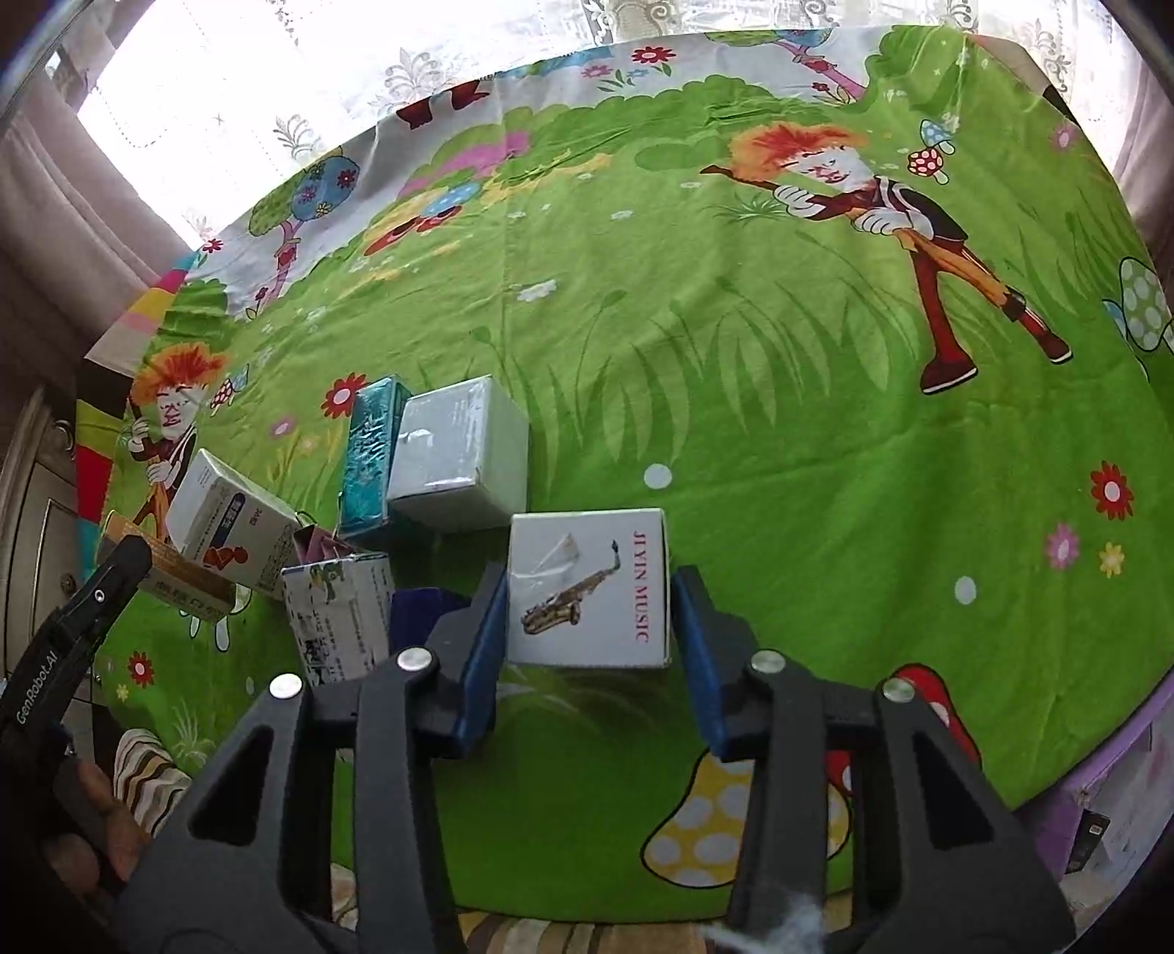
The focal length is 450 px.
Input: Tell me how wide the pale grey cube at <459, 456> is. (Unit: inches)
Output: Approximately 2 inches.
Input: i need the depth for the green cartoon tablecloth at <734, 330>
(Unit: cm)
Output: 18 centimeters from the camera.
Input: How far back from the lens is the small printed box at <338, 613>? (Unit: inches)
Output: 5 inches.
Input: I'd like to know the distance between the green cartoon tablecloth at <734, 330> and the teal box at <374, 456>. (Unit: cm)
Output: Close to 16 centimeters.
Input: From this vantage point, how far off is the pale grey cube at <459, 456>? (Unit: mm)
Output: It's about 143 millimeters away.
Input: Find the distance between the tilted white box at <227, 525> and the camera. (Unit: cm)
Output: It's 14 centimeters away.
